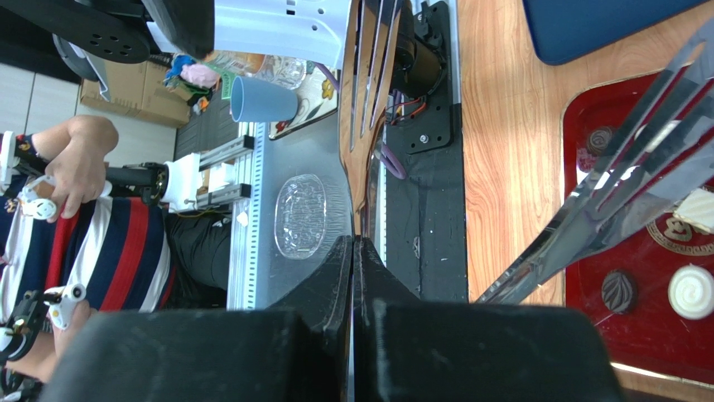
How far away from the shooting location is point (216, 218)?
3.073 feet

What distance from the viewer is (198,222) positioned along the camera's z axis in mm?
953

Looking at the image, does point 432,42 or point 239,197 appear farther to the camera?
point 239,197

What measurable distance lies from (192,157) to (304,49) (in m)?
0.701

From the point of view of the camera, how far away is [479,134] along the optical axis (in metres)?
0.421

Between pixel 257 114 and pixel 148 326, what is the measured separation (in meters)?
0.643

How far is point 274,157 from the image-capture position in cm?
73.2

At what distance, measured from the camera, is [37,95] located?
2778 mm

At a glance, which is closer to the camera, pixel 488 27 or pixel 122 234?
pixel 488 27

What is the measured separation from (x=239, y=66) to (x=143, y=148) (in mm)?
3339

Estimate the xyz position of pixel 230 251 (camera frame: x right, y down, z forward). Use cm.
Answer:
(-27.6, 11.7, 81.4)

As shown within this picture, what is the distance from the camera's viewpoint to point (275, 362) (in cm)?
3.1

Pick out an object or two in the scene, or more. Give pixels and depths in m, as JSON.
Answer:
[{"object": "dark round", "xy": [618, 290], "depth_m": 0.296}]

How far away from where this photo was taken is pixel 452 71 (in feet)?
1.501

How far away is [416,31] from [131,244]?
2.623 feet

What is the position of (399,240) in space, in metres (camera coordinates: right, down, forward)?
(0.062, 0.055, 0.481)

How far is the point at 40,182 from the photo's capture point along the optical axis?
72.0 cm

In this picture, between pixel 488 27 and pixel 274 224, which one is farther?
pixel 274 224
